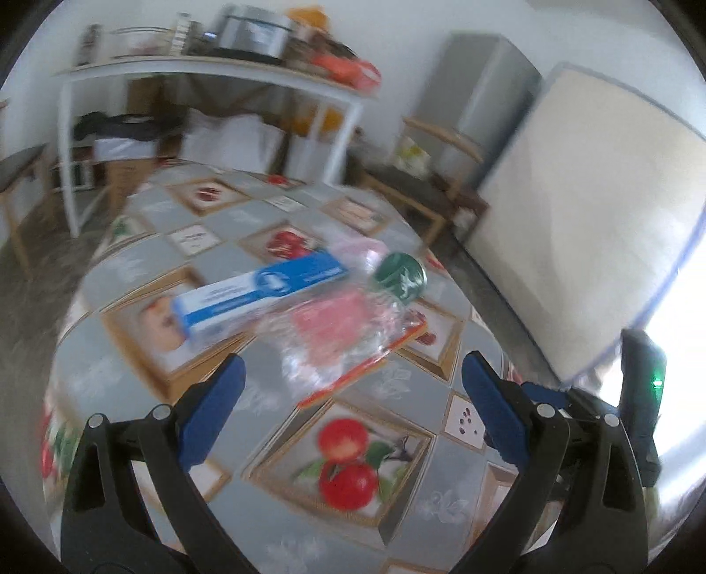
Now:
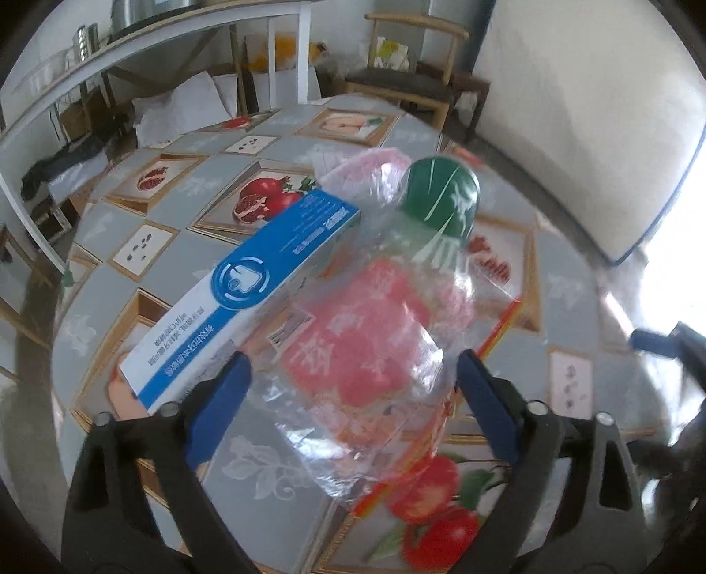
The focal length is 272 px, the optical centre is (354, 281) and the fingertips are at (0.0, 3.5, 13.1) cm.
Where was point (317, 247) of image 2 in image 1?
[318, 282]
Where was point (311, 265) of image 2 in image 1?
[311, 291]
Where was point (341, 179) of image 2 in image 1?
[341, 251]
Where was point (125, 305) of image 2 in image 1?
[173, 268]
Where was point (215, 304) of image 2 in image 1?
[254, 288]
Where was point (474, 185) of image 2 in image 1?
[421, 276]
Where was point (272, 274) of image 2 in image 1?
[291, 286]
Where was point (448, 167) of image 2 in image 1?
[408, 259]
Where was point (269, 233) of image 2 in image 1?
[291, 265]
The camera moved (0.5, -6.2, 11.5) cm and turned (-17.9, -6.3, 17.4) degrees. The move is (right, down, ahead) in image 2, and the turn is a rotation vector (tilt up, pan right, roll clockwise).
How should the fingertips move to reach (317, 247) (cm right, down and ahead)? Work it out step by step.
Same point in image 1: (318, 282)
Lens distortion: small
Corrected for the turn = (318, 282) rotated by (17.9, 6.3, -17.4) degrees = (336, 203)
Disparity in y = 203 - 247 = -44 px
Pixels from centre = 203 - 281 = -78 px
Depth = (focal length * move down - pixels from centre * move ahead) / disparity = (272 * (-6.2) - (-78) * 11.5) / (-44) = (-1686.4 - (-897)) / (-44) = -789.4 / (-44) = 17.9 cm
Right of the camera = (x - centre x) * depth / focal length = (317 - 354) * 17.9 / 272 = -2.4 cm
Down from the camera = (y - centre y) * depth / focal length = (247 - 281) * 17.9 / 272 = -2.2 cm
Offset = (right, down, depth) - fingertips = (-2.4, -2.2, 17.9) - (0.0, 3.5, 13.1) = (-2.4, -5.7, 4.8) cm
If I closed now, would that point be between the fingertips? no
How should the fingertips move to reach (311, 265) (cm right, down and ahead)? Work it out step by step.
Same point in image 1: (311, 291)
Lens distortion: small
Corrected for the turn = (311, 291) rotated by (17.9, 6.3, -17.4) degrees = (332, 214)
Disparity in y = 214 - 265 = -51 px
Pixels from centre = 214 - 281 = -67 px
Depth = (focal length * move down - pixels from centre * move ahead) / disparity = (272 * (-6.2) - (-67) * 11.5) / (-51) = (-1686.4 - (-770.5)) / (-51) = -915.9 / (-51) = 18.0 cm
Right of the camera = (x - centre x) * depth / focal length = (311 - 354) * 18.0 / 272 = -2.8 cm
Down from the camera = (y - centre y) * depth / focal length = (265 - 281) * 18.0 / 272 = -1.1 cm
Offset = (right, down, depth) - fingertips = (-2.8, -1.1, 18.0) - (0.0, 3.5, 13.1) = (-2.8, -4.6, 4.9) cm
If I closed now, would that point be between the fingertips? no
